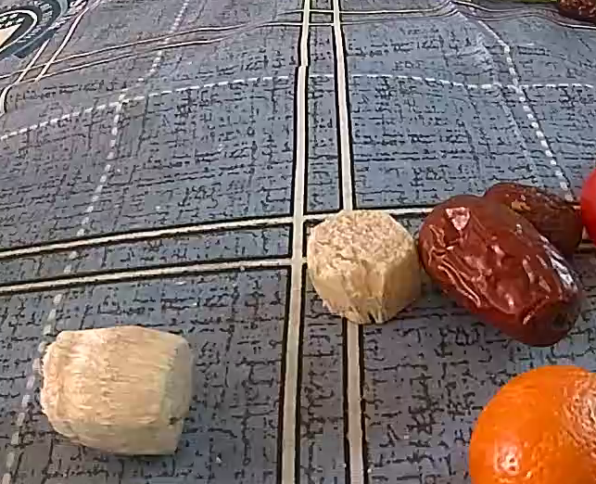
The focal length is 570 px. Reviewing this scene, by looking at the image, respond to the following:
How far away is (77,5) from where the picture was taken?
0.34 m

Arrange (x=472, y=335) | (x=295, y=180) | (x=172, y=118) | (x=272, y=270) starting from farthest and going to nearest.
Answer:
1. (x=172, y=118)
2. (x=295, y=180)
3. (x=272, y=270)
4. (x=472, y=335)

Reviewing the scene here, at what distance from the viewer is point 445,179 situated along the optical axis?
0.567 feet

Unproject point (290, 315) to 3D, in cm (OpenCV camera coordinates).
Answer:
(-0.2, 1.8, 14.3)

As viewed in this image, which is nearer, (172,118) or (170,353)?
(170,353)

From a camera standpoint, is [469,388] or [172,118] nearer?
[469,388]

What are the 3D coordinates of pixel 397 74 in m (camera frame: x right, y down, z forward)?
(0.037, -0.067, 0.216)

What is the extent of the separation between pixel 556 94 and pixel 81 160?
0.18 meters

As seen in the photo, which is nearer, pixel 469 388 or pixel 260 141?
pixel 469 388

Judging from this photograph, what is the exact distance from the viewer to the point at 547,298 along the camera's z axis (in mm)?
111

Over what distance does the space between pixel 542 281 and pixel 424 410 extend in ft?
0.13

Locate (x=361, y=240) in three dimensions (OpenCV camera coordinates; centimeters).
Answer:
(1.5, 0.0, 13.8)

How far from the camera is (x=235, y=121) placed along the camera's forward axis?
20.5cm

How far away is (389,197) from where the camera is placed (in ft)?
0.56

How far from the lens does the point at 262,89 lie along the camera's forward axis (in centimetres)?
21.8

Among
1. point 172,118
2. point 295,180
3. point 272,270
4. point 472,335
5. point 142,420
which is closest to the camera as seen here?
point 142,420

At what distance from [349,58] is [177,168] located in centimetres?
8.7

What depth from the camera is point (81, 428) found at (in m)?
0.11

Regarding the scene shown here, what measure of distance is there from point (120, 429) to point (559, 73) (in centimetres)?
20.8

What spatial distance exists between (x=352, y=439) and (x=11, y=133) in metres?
0.20

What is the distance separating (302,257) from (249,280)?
16 mm

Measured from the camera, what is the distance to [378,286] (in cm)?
13.2

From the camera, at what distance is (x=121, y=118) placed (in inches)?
8.56
